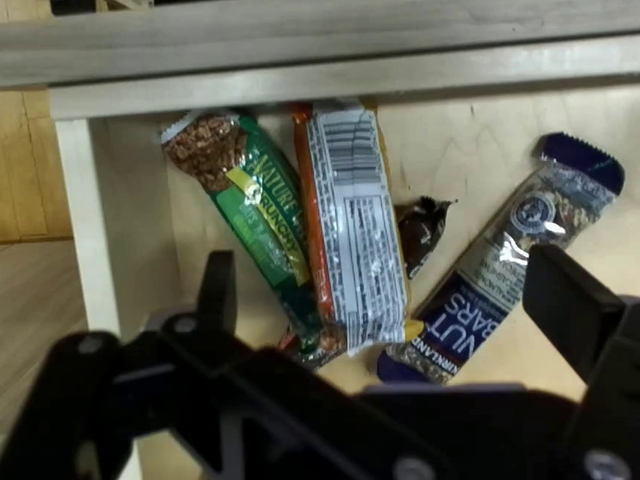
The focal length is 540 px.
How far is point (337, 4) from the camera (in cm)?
18.1
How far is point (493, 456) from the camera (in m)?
0.083
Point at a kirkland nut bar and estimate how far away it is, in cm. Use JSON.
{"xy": [485, 280], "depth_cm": 28.2}
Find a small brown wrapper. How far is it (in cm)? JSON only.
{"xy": [418, 232], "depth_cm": 27.3}
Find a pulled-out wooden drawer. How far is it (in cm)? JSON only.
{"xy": [91, 244], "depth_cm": 21.4}
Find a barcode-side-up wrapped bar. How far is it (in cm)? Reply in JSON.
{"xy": [359, 229], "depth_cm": 23.8}
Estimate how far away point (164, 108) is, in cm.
20.1
